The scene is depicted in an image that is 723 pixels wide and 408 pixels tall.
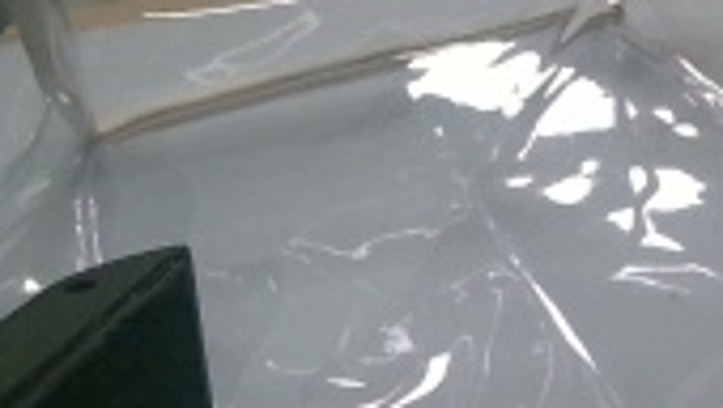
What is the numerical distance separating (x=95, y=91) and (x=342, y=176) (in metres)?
0.119

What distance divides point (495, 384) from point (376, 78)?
17.0 cm

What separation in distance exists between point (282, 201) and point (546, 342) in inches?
4.07

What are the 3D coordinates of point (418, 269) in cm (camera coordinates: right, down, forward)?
(1.6, 1.7, 24.7)

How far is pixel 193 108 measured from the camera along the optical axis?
348 mm

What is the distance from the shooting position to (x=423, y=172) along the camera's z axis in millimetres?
288

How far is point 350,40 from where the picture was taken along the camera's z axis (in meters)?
0.383

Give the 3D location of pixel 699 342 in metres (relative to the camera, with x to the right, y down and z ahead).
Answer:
(0.078, 0.032, 0.203)

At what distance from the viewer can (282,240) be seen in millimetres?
270

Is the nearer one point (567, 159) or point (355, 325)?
point (355, 325)

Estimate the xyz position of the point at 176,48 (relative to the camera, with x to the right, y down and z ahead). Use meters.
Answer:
(-0.070, -0.060, 0.393)

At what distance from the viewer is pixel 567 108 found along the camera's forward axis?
30.9cm

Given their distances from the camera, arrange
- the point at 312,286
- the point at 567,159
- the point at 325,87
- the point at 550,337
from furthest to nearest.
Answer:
the point at 325,87 → the point at 567,159 → the point at 312,286 → the point at 550,337

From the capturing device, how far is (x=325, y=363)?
0.731ft

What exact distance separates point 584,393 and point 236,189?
139mm

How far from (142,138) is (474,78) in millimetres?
115

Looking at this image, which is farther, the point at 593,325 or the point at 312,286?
the point at 312,286

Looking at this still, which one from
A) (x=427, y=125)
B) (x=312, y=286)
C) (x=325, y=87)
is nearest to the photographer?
(x=312, y=286)

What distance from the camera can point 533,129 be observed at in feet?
0.983

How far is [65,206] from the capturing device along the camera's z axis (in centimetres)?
30.5

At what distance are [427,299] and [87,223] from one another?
0.369 feet

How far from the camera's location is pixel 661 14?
367 mm

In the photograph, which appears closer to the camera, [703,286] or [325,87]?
[703,286]
